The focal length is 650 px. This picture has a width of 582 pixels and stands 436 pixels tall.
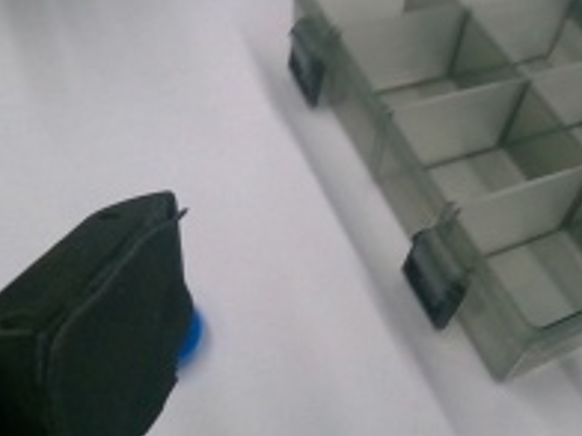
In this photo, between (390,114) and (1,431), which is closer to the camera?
(1,431)

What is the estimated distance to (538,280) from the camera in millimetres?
239

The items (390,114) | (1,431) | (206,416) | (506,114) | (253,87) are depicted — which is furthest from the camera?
(253,87)

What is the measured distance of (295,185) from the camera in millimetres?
265

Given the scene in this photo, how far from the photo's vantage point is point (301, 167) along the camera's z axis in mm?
270

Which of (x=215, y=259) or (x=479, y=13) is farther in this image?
(x=479, y=13)

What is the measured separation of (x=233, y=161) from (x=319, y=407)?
109 mm

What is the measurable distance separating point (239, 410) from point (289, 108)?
138mm

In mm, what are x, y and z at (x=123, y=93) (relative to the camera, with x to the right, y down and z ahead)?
(-72, -55, 292)

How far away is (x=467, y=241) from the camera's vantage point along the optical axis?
0.653ft

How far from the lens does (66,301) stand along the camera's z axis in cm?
7.0

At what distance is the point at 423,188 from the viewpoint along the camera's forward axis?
21.9cm

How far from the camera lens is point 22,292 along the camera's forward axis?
0.239ft

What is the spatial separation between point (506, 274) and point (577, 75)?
0.093 metres

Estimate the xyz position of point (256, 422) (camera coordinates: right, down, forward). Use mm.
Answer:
(-10, 63, 207)

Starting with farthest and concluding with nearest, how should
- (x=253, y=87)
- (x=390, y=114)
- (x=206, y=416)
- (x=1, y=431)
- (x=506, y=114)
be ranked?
(x=253, y=87) > (x=506, y=114) > (x=390, y=114) > (x=206, y=416) > (x=1, y=431)

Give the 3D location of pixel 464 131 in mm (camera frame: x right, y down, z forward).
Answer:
(72, -36, 260)

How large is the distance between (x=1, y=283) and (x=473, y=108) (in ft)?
0.597

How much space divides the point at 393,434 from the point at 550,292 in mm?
83

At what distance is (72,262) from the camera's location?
0.257ft

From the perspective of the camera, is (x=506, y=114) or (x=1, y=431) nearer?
(x=1, y=431)

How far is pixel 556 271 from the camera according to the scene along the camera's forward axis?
0.241m

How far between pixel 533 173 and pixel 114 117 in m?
0.179
